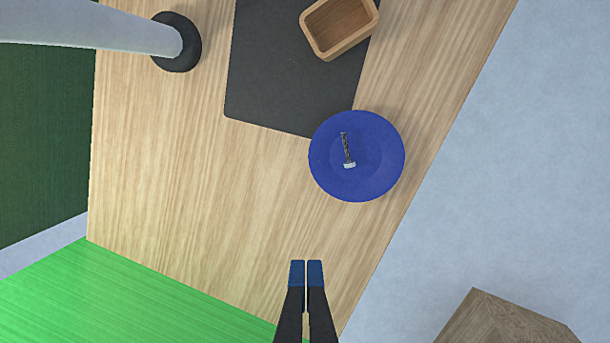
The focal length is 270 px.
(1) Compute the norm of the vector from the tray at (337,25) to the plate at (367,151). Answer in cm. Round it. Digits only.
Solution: 19
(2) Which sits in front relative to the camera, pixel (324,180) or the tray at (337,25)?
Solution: tray at (337,25)
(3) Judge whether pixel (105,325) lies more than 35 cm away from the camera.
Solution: yes
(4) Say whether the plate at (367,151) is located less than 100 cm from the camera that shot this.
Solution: yes
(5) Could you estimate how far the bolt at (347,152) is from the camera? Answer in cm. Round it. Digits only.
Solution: 42
